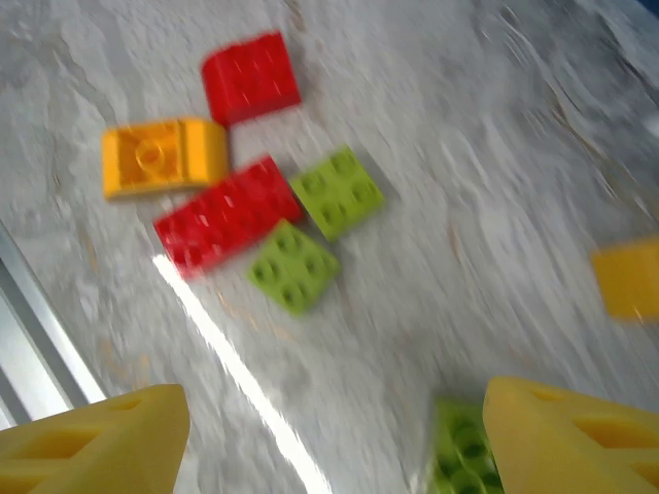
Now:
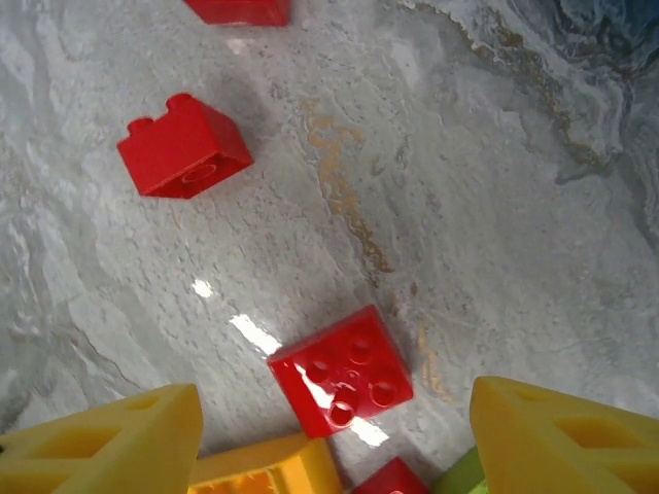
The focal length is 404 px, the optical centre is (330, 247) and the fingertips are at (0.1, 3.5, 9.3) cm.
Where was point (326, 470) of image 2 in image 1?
[220, 158]
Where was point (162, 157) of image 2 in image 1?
out of view
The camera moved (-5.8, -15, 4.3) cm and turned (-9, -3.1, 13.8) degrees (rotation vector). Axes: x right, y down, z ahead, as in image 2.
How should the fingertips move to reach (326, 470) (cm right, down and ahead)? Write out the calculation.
In image 1: (220, 158)
Lens distortion: small
With the camera's turn undone = (220, 158) rotated by (9, 3.1, -13.8) degrees = (213, 119)
Disparity in y = 119 − 470 = -351 px
Pixels from centre = 119 − 247 = -128 px
Depth = (focal length × move down − pixels from centre × move ahead) / disparity = (404 × (-15) − (-128) × 4.3) / (-351) = (-6060 − (-550.4)) / (-351) = -5509.6 / (-351) = 15.7 cm
Right of the camera = (x − centre x) × depth / focal length = (326 − 330) × 15.7 / 404 = -0.2 cm
Down from the camera = (y − centre y) × depth / focal length = (470 − 247) × 15.7 / 404 = 8.7 cm
Offset = (right, down, depth) − fingertips = (-0.2, 8.7, 15.7) − (0.1, 3.5, 9.3) = (-0.3, 5.2, 6.4) cm
Between the fingers? no
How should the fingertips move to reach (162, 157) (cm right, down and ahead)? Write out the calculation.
In image 1: out of view, so can't triangulate
Estimated depth ≈ 12.7 cm
Right of the camera = (x − centre x) × depth / focal length = (162 − 330) × 12.7 / 404 = -5.3 cm
Down from the camera = (y − centre y) × depth / focal length = (157 − 247) × 12.7 / 404 = -2.8 cm
Offset = (right, down, depth) − fingertips = (-5.3, -2.8, 12.7) − (0.1, 3.5, 9.3) = (-5.4, -6.3, 3.4) cm
Between the fingers? no
